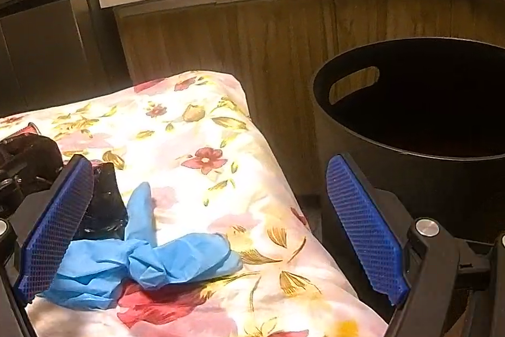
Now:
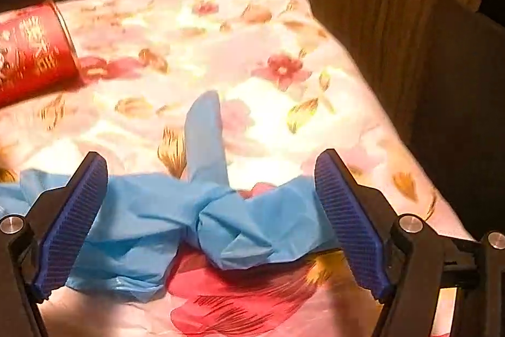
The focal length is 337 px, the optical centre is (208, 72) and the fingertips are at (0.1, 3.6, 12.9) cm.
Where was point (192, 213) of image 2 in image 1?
[125, 257]
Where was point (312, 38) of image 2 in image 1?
[234, 130]
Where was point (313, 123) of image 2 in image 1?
[220, 198]
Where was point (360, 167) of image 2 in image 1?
[244, 226]
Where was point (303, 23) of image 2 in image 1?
[228, 117]
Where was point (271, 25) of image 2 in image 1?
[204, 122]
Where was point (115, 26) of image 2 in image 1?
[85, 132]
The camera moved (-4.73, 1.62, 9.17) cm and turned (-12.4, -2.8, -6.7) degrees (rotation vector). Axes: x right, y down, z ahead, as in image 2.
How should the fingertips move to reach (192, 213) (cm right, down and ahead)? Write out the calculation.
Same point in image 1: (125, 257)
Lens distortion: too large to triangulate
Estimated depth ≈ 11.6 cm
Right of the camera ≈ -0.6 cm
Down from the camera ≈ 5.2 cm
From the fingertips = (right, down, depth) - fingertips = (-0.6, 5.2, 11.6) - (0.1, 3.6, 12.9) = (-0.7, 1.6, -1.3) cm
If I closed now, would that point be between the fingertips? maybe
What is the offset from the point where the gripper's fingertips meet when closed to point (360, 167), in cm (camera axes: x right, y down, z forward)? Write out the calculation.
Same point in image 1: (244, 226)
Lens distortion: too large to triangulate
Estimated depth ≈ 15.1 cm
Right of the camera ≈ 7.6 cm
Down from the camera ≈ 4.7 cm
From the fingertips = (right, down, depth) - fingertips = (7.6, 4.7, 15.1) - (0.1, 3.6, 12.9) = (7.5, 1.1, 2.2) cm
If I closed now, would that point be between the fingertips? no
